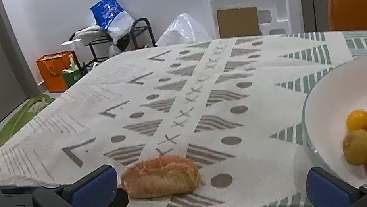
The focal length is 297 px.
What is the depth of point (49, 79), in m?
2.371
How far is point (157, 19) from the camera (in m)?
1.896
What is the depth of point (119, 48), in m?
1.966
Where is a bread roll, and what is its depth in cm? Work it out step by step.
Pixel: (162, 177)
Edge pixels: (158, 156), (163, 196)
Apparent span = sqrt((163 - 158)**2 + (196 - 156)**2) = 40 px
True span ~ 3.5 cm
Depth = focal length * true span / apparent span = 297 * 3.5 / 40 = 26.0 cm
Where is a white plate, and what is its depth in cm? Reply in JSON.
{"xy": [317, 97], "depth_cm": 24.7}
